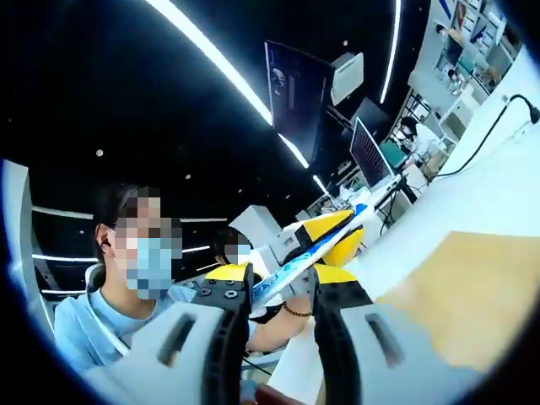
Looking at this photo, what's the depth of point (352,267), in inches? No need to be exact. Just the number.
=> 19
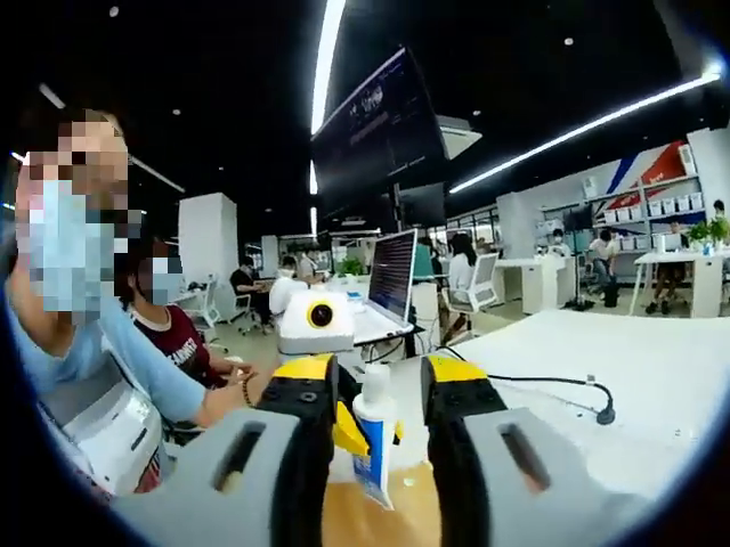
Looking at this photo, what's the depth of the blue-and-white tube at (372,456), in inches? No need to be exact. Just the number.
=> 4
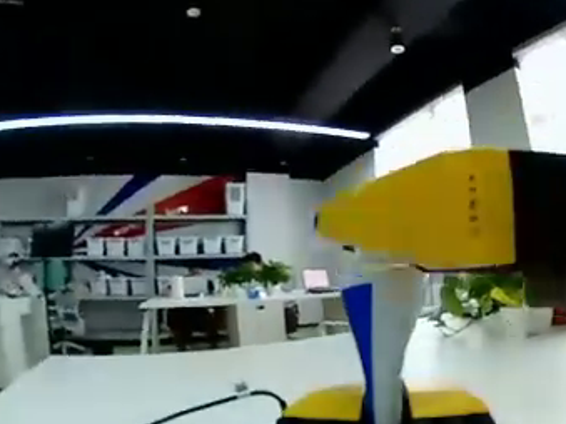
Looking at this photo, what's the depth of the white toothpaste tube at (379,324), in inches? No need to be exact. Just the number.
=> 3
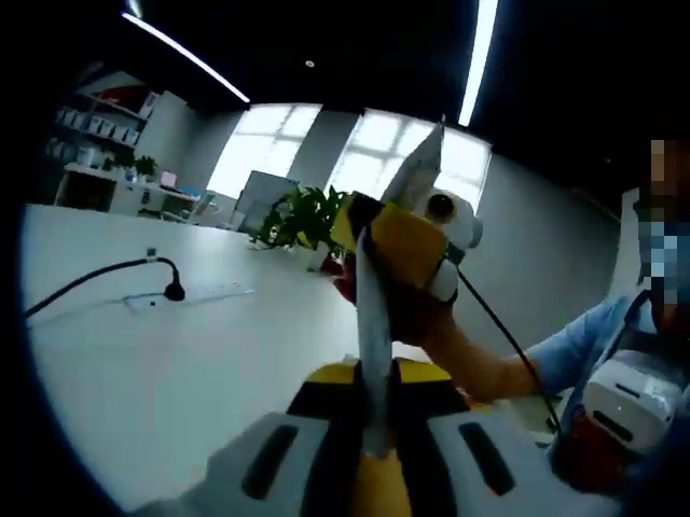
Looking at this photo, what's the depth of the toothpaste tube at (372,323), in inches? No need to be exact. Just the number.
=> 4
